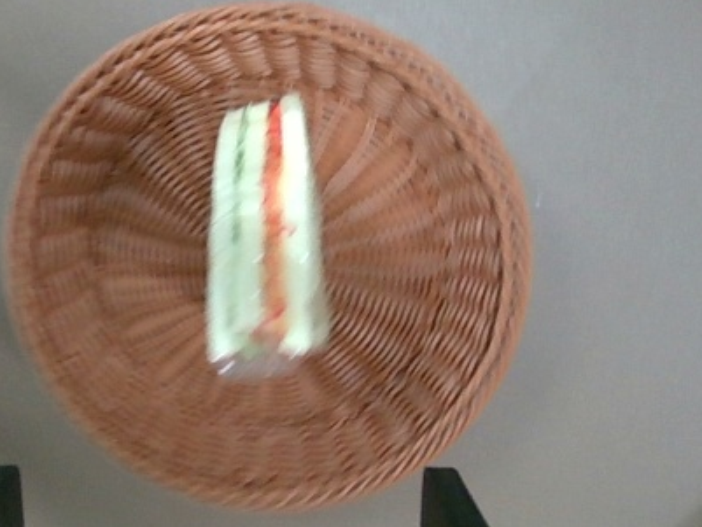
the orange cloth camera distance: no orange cloth in view
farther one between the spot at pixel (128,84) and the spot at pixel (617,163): the spot at pixel (617,163)
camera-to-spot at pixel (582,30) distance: 40.1 centimetres
